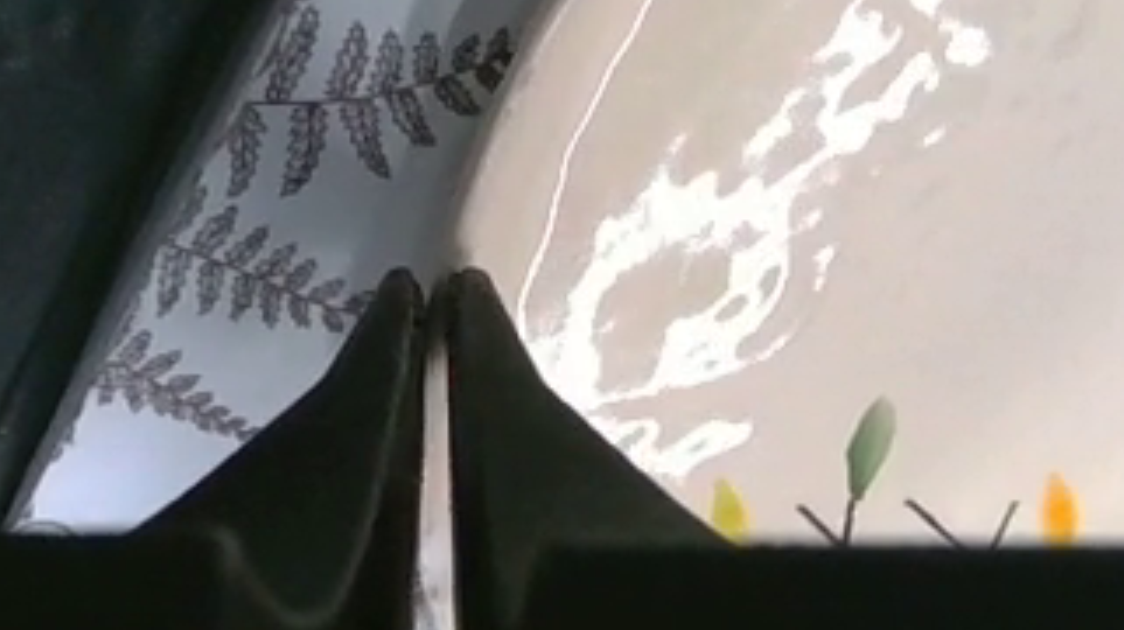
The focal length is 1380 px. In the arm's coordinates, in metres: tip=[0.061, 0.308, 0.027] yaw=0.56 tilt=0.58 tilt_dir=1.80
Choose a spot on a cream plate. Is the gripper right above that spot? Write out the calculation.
Cream plate: pixel (1034, 134)
Going straight down, the gripper lands at: (413, 249)
Offset right in the image ≈ 0.073 m
Offset up in the image ≈ 0.013 m
Image right, in the arm's axes = (cos(yaw), sin(yaw)) = (cos(0.56), sin(0.56)) = (0.847, 0.531)
Image up, in the arm's axes = (-sin(yaw), cos(yaw)) = (-0.531, 0.847)
Move = offset right × image right + offset up × image up = 0.073 × (0.847, 0.531) + 0.013 × (-0.531, 0.847) = (0.055, 0.050) m
Goal = tip + move = (0.061, 0.308) + (0.055, 0.050) = (0.116, 0.358) m
Length of the move = √(0.055² + 0.050²) = 0.074 m
Lined up (within 0.02 m)? 0.074 ≥ 0.02, so no
